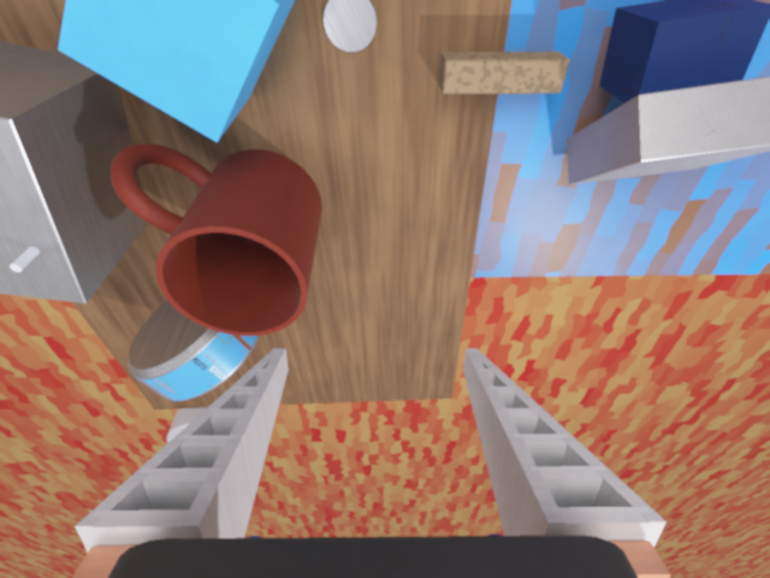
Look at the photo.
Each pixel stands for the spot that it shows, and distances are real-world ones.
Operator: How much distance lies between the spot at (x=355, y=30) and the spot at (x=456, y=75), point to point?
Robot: about 53 mm
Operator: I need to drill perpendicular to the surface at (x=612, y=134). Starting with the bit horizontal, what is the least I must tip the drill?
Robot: about 0°
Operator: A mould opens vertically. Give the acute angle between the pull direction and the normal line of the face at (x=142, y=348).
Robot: about 90°
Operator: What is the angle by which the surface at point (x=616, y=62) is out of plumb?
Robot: about 0°
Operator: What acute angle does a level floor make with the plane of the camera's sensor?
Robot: about 42°
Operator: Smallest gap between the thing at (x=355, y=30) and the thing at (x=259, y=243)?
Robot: about 66 mm
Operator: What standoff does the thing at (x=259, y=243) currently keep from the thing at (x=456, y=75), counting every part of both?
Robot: about 90 mm
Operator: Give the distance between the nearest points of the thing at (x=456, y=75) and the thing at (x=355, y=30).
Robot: about 34 mm
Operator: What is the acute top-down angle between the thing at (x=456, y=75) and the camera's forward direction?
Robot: about 88°
